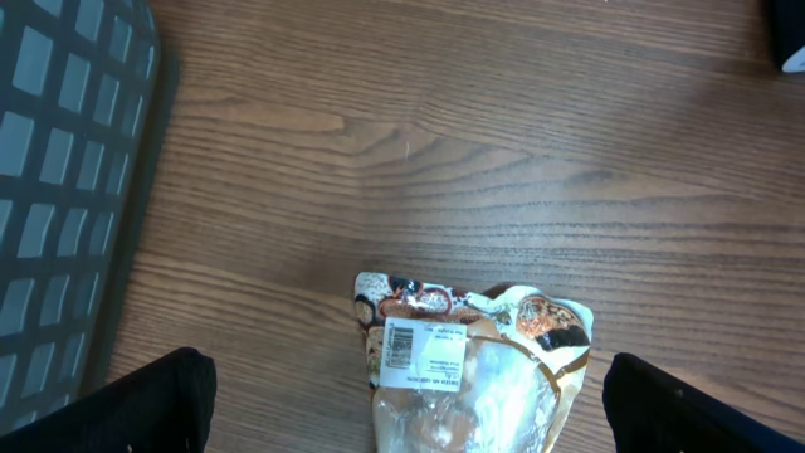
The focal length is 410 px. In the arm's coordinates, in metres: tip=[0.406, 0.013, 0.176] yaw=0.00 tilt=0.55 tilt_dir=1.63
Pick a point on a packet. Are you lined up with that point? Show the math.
Packet: pixel (476, 357)
Spot straight below the gripper: (413, 307)
Error right in the image ≈ 0.038 m
Error up in the image ≈ -0.030 m
Image right, in the arm's axes = (cos(yaw), sin(yaw)) = (cos(0.00), sin(0.00)) = (1.000, 0.000)
Image up, in the arm's axes = (-sin(yaw), cos(yaw)) = (0.000, 1.000)
Move = error right × image right + error up × image up = 0.038 × (1.000, 0.000) + (-0.030) × (0.000, 1.000) = (0.038, -0.030) m
New position = tip + move = (0.406, 0.013) + (0.038, -0.030) = (0.444, -0.017) m
Distance to move = √(0.038² + (-0.030)²) = 0.048 m
Lined up (within 0.02 m)? 0.048 ≥ 0.02, so no
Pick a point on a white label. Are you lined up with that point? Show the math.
White label: pixel (423, 345)
Spot straight below the gripper: (413, 307)
Error right in the image ≈ 0.006 m
Error up in the image ≈ -0.022 m
Image right, in the arm's axes = (cos(yaw), sin(yaw)) = (cos(0.00), sin(0.00)) = (1.000, 0.000)
Image up, in the arm's axes = (-sin(yaw), cos(yaw)) = (0.000, 1.000)
Move = error right × image right + error up × image up = 0.006 × (1.000, 0.000) + (-0.022) × (0.000, 1.000) = (0.006, -0.022) m
New position = tip + move = (0.406, 0.013) + (0.006, -0.022) = (0.412, -0.009) m
Distance to move = √(0.006² + (-0.022)²) = 0.023 m
Lined up (within 0.02 m)? 0.023 ≥ 0.02, so no
